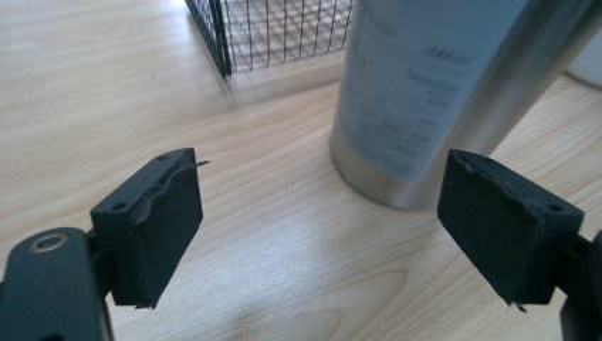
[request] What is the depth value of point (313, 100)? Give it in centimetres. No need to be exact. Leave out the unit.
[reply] 23
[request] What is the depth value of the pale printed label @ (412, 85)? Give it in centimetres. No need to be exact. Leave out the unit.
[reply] 11
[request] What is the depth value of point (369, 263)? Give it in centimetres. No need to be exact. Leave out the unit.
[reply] 16
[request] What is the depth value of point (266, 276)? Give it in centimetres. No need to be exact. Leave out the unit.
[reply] 15
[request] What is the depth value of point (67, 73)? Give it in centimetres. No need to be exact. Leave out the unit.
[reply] 24
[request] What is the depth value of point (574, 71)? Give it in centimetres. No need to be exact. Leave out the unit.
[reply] 25
